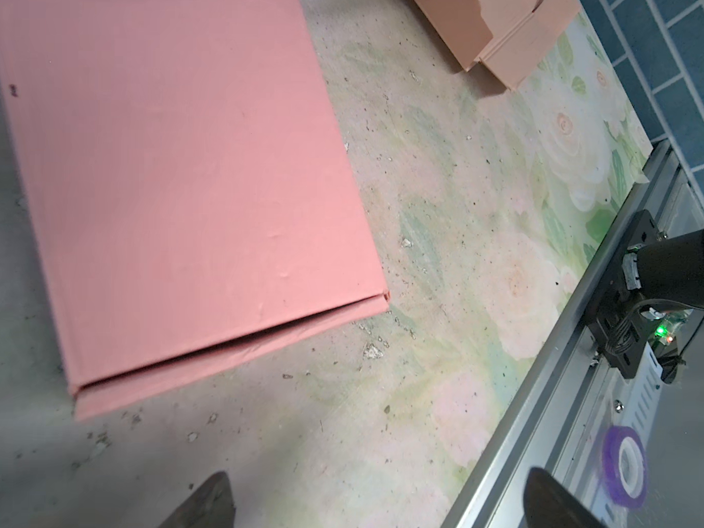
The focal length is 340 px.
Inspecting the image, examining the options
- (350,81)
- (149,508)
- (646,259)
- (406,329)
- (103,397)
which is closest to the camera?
(103,397)

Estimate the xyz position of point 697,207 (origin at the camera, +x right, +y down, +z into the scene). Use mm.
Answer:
(523, -79, 488)

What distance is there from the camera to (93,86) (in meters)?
0.113

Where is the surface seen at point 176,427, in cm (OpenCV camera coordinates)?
(-6.6, 5.8, 13.2)

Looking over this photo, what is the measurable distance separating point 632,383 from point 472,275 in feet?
0.677

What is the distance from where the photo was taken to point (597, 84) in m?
0.423

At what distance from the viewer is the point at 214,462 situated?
5.28 inches

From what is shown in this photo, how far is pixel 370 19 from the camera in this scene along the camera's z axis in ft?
0.803

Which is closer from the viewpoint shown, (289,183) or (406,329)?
(289,183)

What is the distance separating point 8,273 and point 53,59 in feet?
0.219

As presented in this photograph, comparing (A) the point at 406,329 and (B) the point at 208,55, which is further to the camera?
(A) the point at 406,329

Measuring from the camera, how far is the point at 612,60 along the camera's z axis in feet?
1.687

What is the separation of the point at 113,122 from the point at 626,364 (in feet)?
1.243

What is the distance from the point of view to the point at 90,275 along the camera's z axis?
0.324ft

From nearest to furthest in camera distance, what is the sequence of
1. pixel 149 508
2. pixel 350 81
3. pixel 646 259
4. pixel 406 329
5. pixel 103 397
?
pixel 103 397
pixel 149 508
pixel 406 329
pixel 350 81
pixel 646 259

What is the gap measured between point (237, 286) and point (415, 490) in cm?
13.7

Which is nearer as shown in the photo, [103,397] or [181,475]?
[103,397]

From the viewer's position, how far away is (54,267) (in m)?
0.096

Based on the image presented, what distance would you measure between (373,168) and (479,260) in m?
0.096

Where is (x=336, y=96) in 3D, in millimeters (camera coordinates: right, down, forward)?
(-9, -93, 213)

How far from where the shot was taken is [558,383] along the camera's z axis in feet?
0.810

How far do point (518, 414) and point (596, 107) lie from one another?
0.373m

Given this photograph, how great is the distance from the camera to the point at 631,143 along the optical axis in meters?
0.433
